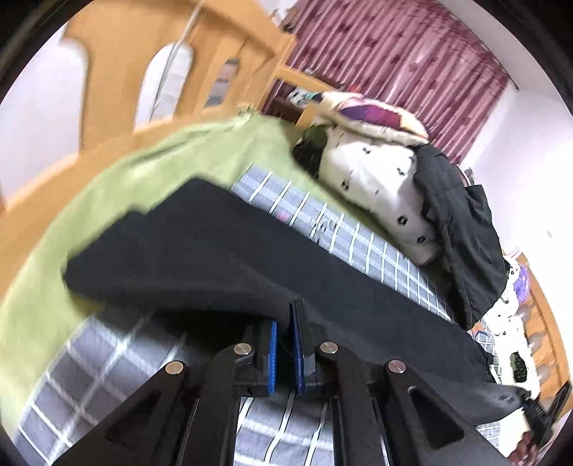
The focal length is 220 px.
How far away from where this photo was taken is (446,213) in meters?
0.40

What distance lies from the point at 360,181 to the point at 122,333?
1.721 feet

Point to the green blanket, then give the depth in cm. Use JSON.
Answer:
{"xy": [150, 172], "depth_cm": 29.4}

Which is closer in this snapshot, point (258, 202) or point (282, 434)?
point (282, 434)

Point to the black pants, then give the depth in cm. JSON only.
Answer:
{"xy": [322, 287], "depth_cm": 30.3}

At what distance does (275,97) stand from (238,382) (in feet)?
6.21

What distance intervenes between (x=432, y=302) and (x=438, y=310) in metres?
0.03

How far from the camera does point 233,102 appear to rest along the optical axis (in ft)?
1.96

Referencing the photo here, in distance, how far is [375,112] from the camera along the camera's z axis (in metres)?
0.45

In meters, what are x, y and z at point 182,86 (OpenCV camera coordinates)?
(-0.206, -0.333, 0.326)

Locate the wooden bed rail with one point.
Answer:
(118,65)

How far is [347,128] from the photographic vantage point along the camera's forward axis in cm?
50.3

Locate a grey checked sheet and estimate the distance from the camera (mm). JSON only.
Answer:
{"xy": [376, 258], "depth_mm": 428}

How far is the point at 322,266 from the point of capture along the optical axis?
330mm

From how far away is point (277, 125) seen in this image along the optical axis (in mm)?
745

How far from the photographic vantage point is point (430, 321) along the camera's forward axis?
1.208 feet

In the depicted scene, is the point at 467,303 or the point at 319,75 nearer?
the point at 467,303

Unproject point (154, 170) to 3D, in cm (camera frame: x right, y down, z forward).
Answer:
(-20.9, -12.8, 30.2)

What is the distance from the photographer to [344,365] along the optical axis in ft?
0.23

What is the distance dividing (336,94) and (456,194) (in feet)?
1.45

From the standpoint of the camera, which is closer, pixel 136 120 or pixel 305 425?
pixel 305 425
